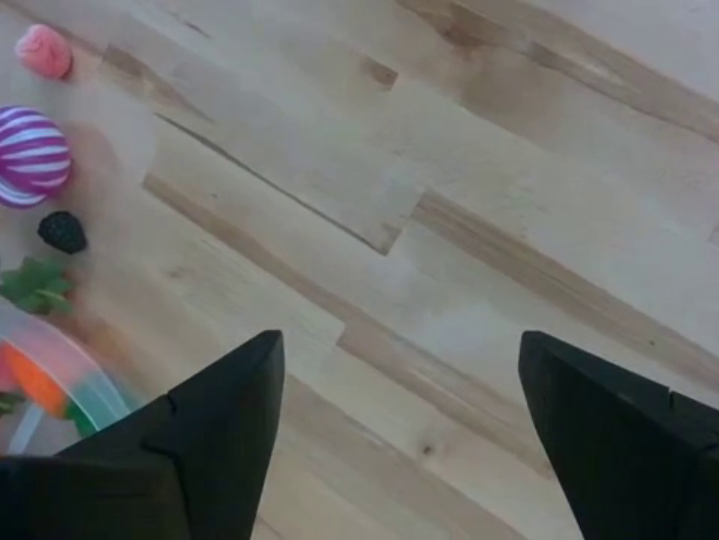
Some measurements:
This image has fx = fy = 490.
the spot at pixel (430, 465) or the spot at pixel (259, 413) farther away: The spot at pixel (430, 465).
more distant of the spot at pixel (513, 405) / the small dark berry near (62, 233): The small dark berry near (62, 233).
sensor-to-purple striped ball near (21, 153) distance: 10.8 in.
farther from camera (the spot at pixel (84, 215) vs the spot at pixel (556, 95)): The spot at pixel (84, 215).
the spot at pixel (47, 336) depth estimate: 11.1 in.
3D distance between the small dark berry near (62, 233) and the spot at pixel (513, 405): 11.1 in.
